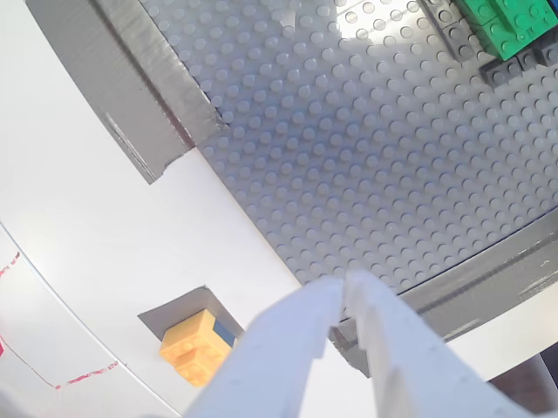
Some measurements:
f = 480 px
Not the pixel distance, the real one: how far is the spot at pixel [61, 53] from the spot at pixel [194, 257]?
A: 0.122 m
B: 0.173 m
A: 0.122 m
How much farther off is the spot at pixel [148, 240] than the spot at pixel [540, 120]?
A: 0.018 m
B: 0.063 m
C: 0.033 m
C: 0.033 m
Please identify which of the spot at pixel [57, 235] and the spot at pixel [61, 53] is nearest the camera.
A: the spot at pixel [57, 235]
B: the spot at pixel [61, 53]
B: the spot at pixel [61, 53]
